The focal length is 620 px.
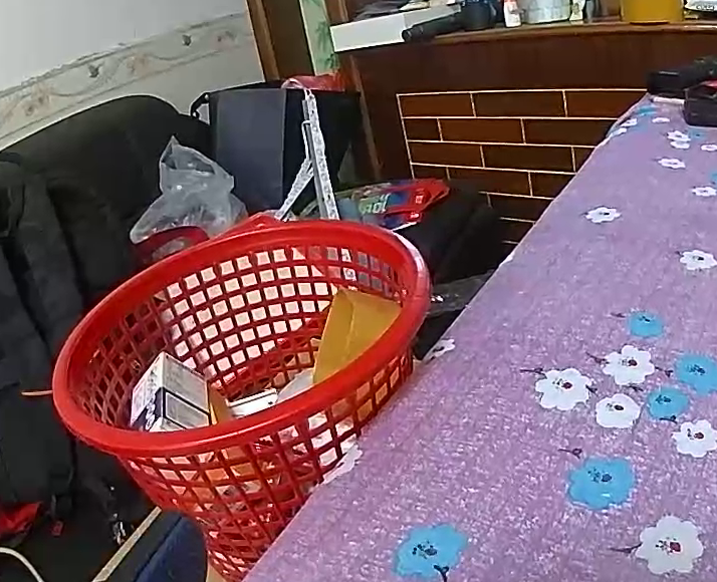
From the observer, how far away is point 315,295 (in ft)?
1.35

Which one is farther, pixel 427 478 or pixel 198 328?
pixel 198 328

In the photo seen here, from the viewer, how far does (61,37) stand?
126.1 centimetres

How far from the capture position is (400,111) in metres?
1.28

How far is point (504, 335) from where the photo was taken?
297 millimetres

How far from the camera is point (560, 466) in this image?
212mm

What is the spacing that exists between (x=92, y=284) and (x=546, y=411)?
72.9 centimetres

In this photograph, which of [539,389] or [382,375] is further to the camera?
[382,375]

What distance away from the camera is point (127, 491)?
0.76m

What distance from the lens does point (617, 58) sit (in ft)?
2.97

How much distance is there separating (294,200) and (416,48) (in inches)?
16.32

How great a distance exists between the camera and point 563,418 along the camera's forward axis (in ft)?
0.77

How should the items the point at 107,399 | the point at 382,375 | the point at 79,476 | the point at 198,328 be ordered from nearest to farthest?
the point at 382,375 → the point at 107,399 → the point at 198,328 → the point at 79,476

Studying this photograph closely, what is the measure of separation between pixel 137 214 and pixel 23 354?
46.1cm

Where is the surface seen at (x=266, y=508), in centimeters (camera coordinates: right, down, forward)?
(-4.4, 9.8, 26.9)

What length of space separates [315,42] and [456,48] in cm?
52.8

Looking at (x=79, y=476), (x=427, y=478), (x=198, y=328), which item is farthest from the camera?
(x=79, y=476)

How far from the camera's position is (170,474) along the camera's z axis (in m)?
0.26

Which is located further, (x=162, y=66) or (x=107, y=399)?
(x=162, y=66)

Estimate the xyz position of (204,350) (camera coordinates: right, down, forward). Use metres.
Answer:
(-0.106, 0.039, 0.411)

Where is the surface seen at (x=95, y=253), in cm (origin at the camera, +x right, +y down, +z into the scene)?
(-37.4, -5.7, 82.0)

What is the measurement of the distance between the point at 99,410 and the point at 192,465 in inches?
3.89

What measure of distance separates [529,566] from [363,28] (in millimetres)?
1194
